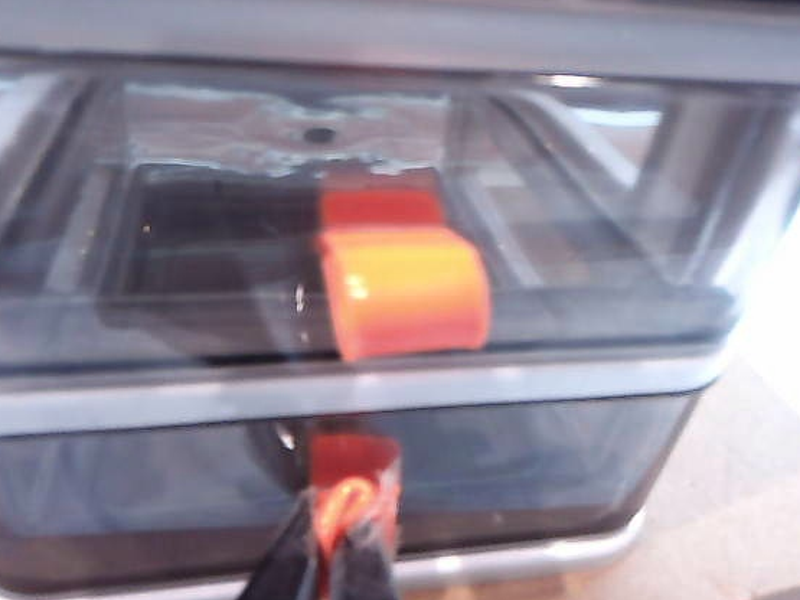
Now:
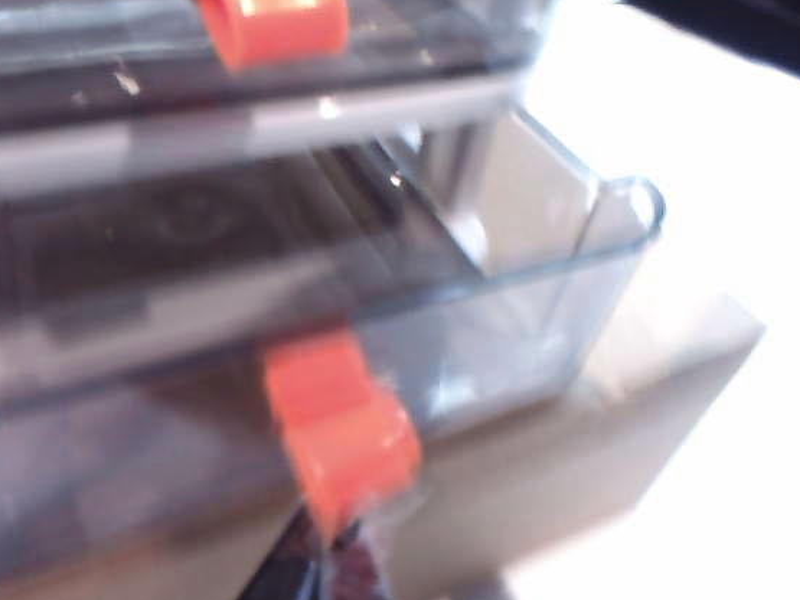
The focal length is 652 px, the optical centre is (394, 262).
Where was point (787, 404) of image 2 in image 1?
out of view
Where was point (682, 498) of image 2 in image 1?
out of view
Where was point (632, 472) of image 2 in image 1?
out of view
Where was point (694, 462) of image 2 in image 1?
out of view
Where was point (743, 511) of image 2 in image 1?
out of view
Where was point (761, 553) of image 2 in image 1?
out of view
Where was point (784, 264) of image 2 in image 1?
out of view
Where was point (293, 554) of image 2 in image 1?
on the gripper
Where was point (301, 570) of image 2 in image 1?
on the gripper
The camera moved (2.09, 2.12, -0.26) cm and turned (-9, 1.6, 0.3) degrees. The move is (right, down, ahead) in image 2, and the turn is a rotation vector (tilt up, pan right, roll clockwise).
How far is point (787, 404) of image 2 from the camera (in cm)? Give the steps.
Same point in image 1: out of view, so can't triangulate
Depth by eye ~ 26.7 cm
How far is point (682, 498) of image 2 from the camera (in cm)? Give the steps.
Same point in image 1: out of view, so can't triangulate
Depth by eye ~ 22.8 cm
